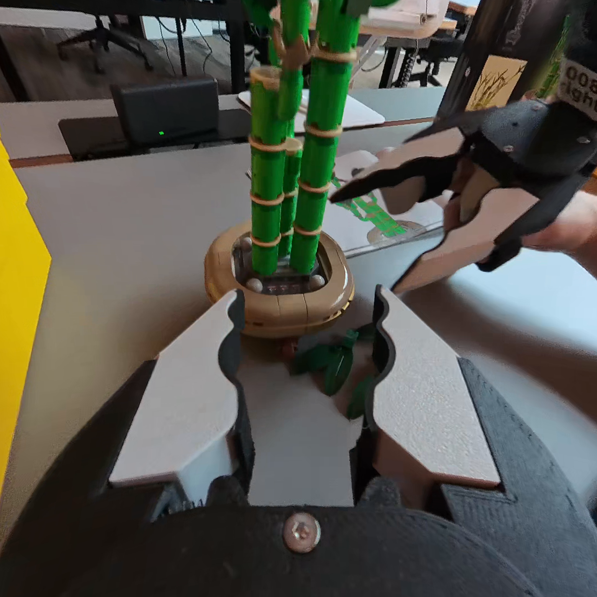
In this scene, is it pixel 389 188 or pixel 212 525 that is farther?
pixel 389 188

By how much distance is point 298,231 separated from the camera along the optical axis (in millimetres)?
178

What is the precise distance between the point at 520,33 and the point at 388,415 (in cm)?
61.2

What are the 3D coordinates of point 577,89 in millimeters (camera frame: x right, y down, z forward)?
(171, -126, 189)

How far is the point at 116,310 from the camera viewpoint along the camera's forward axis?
9.04 inches

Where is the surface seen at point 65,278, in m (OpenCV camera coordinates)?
(-0.176, -0.014, 0.245)

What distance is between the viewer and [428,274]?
0.619 ft

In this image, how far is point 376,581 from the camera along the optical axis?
0.042 metres

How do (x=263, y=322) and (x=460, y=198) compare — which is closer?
(x=263, y=322)

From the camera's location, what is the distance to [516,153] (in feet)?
0.650

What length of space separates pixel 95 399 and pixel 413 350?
7.30 inches

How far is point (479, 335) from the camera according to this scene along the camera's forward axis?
0.826 feet

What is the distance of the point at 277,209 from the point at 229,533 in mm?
139

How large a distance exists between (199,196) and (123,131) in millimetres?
148

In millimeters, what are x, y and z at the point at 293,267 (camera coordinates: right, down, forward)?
(-2, -19, 197)

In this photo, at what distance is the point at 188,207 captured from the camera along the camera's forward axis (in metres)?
0.324

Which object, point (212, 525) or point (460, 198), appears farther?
point (460, 198)

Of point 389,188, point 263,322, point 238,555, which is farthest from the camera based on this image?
point 389,188

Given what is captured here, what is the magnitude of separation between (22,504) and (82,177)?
30.8cm

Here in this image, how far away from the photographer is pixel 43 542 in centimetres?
5.2

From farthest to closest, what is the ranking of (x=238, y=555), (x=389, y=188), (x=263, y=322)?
(x=389, y=188) → (x=263, y=322) → (x=238, y=555)

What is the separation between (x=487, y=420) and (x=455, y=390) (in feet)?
0.033

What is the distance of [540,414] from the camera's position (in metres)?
0.207
